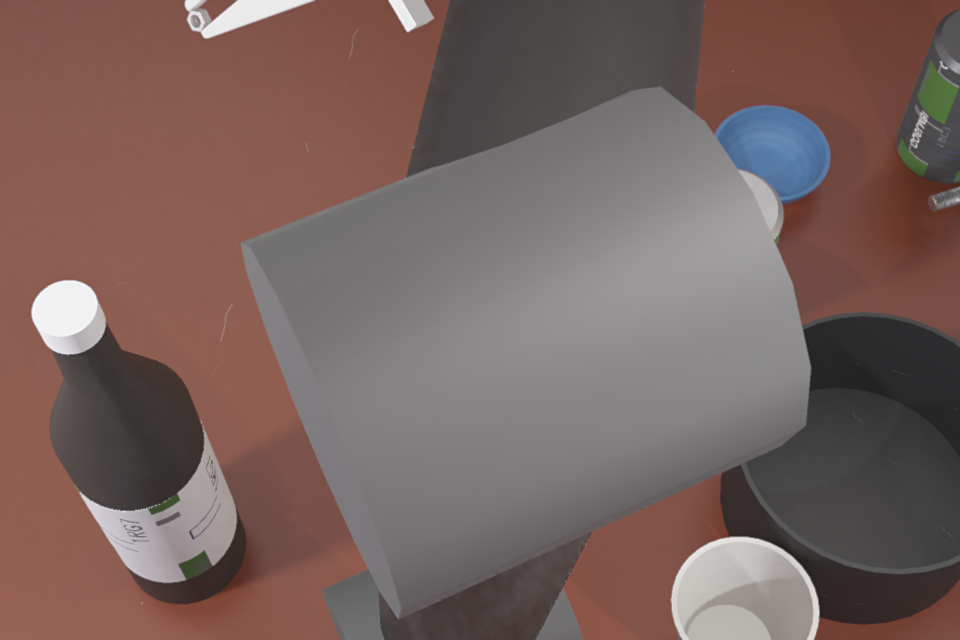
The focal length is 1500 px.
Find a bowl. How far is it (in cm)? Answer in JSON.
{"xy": [777, 149], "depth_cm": 109.9}
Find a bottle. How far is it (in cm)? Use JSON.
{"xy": [138, 454], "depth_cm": 77.0}
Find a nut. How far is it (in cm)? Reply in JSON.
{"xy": [203, 19], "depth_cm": 71.7}
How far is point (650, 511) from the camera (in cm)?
96.3
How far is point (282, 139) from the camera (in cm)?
111.8
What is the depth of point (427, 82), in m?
1.142
